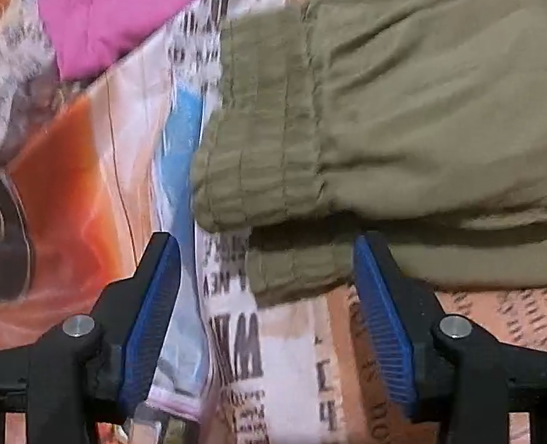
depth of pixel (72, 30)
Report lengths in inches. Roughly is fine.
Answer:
about 14 in
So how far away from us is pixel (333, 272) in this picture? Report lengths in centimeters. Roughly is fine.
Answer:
about 17 cm
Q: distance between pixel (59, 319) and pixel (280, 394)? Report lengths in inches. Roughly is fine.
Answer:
about 6 in
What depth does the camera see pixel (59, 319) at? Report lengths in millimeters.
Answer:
about 239 mm
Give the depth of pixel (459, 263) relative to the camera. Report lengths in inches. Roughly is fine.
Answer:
about 6 in
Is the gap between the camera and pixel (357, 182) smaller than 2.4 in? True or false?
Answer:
false
